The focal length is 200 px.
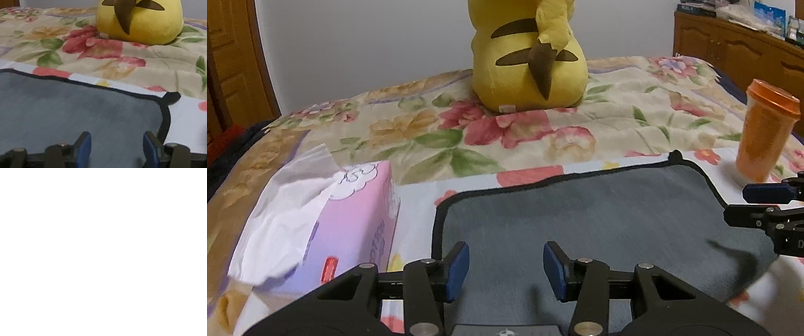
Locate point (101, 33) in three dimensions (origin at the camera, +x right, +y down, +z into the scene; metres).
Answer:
(-0.008, -0.136, 0.532)

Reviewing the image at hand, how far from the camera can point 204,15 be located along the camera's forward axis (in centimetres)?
128.2

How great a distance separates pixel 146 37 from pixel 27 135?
0.369 meters

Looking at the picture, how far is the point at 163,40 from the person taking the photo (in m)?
0.491

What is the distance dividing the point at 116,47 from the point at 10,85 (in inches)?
10.58

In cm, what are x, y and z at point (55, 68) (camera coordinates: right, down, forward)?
(-10.0, -3.4, 41.3)

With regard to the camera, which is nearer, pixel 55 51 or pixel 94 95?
pixel 94 95

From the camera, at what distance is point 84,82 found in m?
0.302

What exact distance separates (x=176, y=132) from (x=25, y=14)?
2.570 ft

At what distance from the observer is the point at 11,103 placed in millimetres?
257

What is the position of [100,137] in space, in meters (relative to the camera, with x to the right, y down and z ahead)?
(-0.003, 0.055, 0.204)

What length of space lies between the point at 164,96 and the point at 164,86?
6.6 cm

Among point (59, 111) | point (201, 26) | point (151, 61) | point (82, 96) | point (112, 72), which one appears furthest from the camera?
point (201, 26)

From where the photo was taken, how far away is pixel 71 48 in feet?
1.597

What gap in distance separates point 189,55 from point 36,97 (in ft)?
1.146

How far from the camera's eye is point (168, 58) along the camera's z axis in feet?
1.435

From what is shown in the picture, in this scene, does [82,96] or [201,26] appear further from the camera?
[201,26]

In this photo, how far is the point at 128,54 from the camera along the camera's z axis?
455 millimetres

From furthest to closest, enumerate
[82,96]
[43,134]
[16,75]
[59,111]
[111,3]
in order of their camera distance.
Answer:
[111,3] > [16,75] > [82,96] > [59,111] > [43,134]

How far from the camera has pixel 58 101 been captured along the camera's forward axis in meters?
0.264

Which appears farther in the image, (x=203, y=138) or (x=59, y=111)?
(x=59, y=111)

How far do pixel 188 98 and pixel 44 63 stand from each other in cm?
30.1

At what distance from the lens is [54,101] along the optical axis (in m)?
0.264
